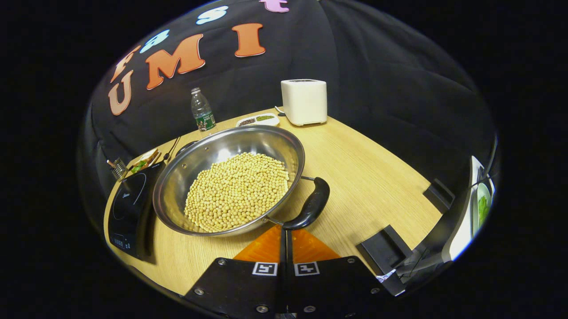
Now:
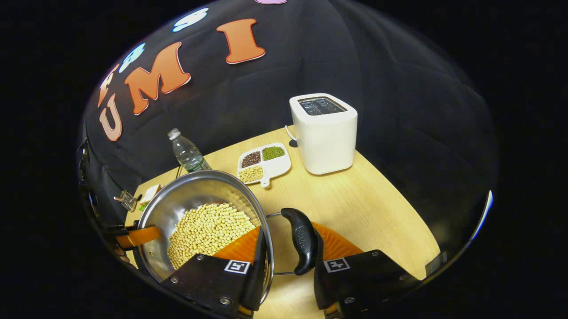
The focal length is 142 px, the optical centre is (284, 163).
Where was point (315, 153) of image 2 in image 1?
[298, 109]
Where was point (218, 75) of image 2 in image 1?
[227, 64]
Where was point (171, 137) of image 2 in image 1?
[193, 92]
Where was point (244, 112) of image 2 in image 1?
[242, 95]
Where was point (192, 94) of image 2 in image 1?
[203, 76]
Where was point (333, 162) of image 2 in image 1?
[312, 116]
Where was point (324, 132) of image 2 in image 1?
[304, 92]
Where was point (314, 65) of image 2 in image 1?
[302, 63]
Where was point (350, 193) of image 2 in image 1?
[326, 135]
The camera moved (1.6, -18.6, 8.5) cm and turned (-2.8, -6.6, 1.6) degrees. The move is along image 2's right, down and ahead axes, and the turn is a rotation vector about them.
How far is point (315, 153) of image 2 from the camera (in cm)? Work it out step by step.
In image 1: (298, 109)
Lens distortion: too large to triangulate
Estimated depth ≈ 29.0 cm
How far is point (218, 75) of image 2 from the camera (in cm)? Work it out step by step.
In image 1: (227, 64)
Lens distortion: too large to triangulate
Estimated depth ≈ 41.7 cm
